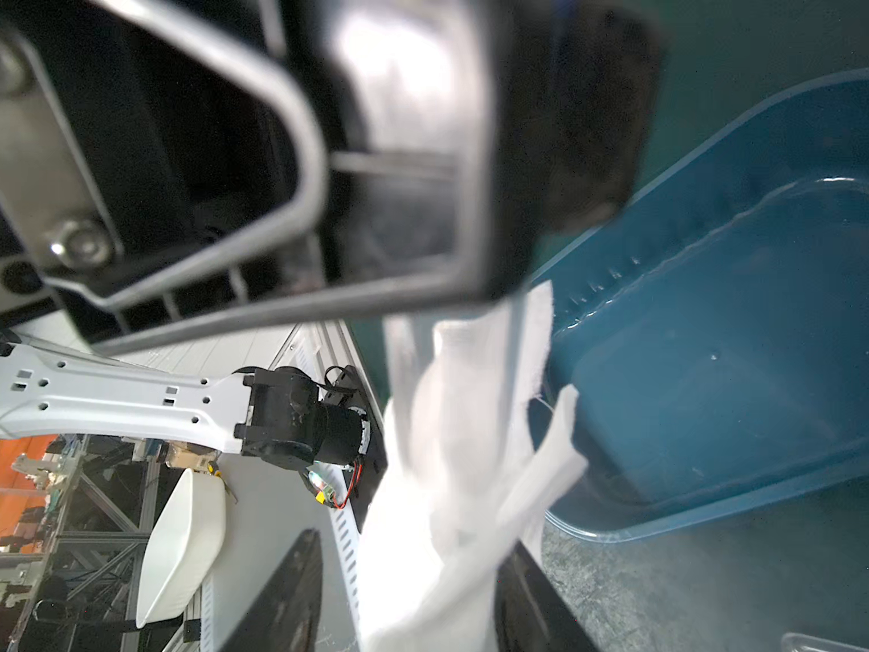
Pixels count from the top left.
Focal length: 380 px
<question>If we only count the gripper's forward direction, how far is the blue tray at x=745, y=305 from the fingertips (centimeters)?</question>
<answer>~15.7 cm</answer>
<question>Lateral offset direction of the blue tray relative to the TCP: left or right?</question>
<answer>Right</answer>
